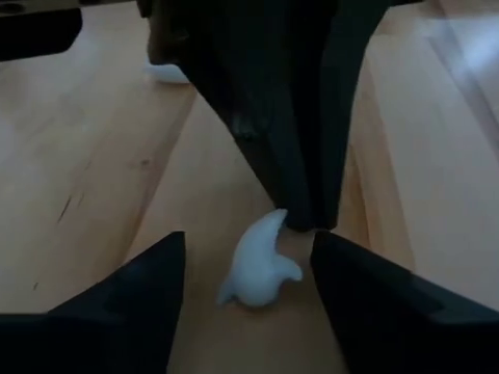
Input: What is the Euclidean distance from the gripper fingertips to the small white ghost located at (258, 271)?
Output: 2.0 cm
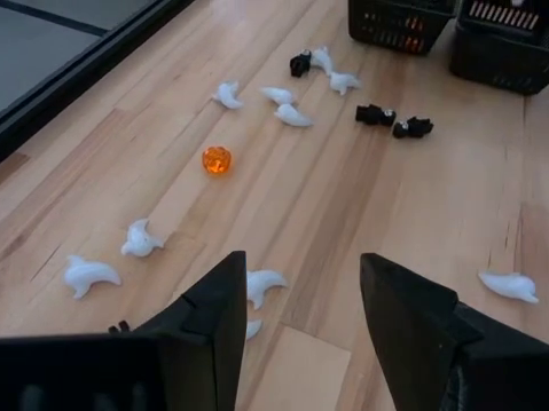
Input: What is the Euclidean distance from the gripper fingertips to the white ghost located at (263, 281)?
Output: 13.0 cm
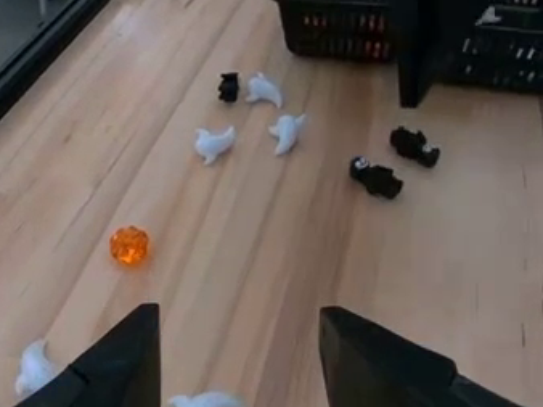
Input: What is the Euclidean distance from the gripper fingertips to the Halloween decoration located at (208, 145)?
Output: 25.5 cm
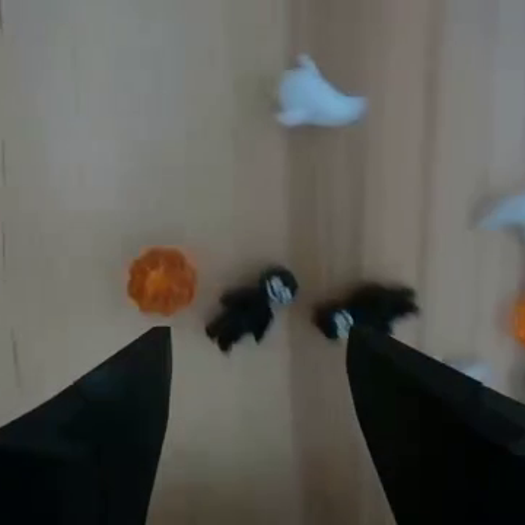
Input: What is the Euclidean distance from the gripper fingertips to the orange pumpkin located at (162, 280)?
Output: 5.6 cm
